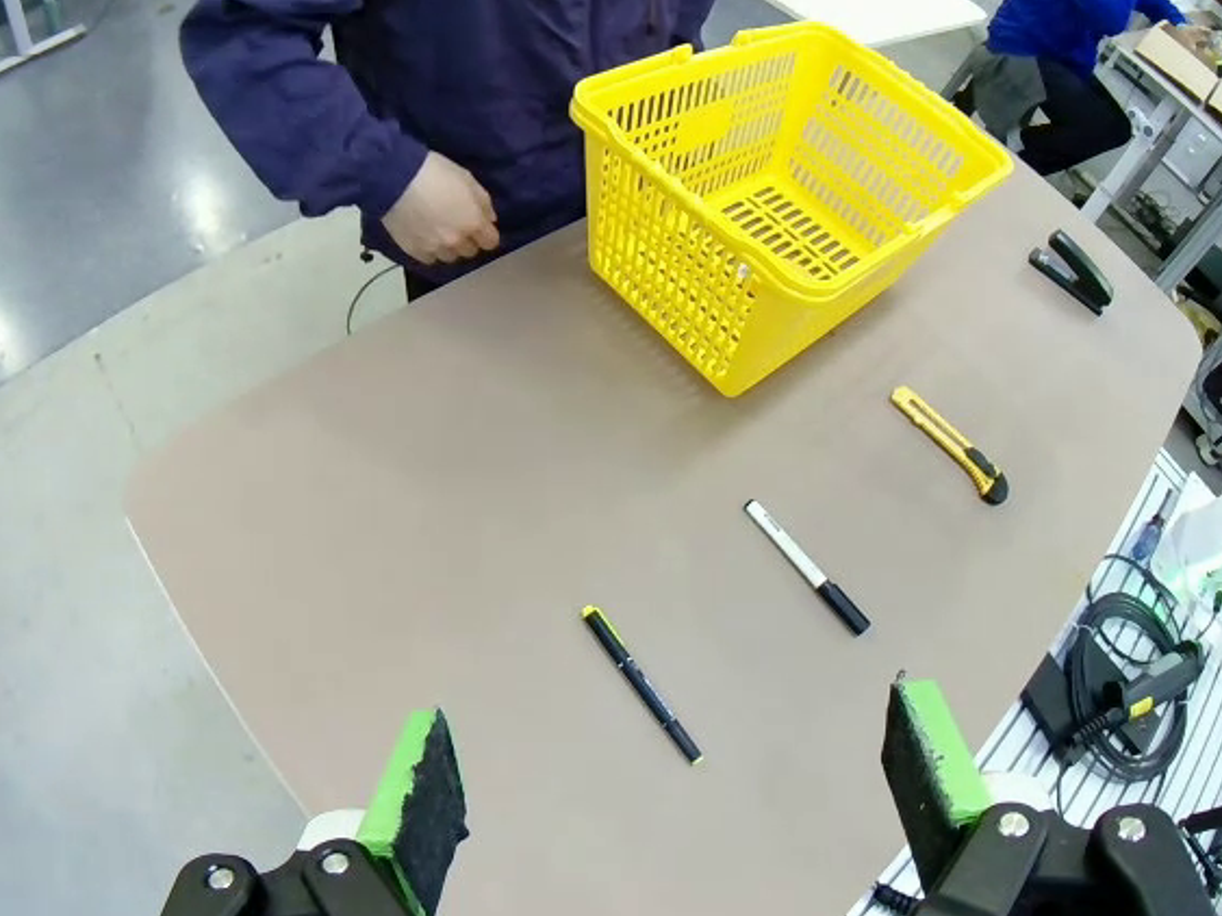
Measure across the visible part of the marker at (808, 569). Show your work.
Real size ≈ 13.7 cm
Endpoints: (747, 502), (864, 630)
Size in pixels = √((864 - 747)² + (630 - 502)²) = 173 px
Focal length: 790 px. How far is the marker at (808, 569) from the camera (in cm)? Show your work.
Distance = focal length · real size / size in pixels = 790 · 13.7 / 173 = 62.6 cm
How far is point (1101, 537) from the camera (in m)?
0.681
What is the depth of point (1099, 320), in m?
0.848
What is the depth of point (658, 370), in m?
0.669
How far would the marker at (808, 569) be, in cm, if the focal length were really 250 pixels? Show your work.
Distance = focal length · real size / size in pixels = 250 · 13.7 / 173 = 19.8 cm
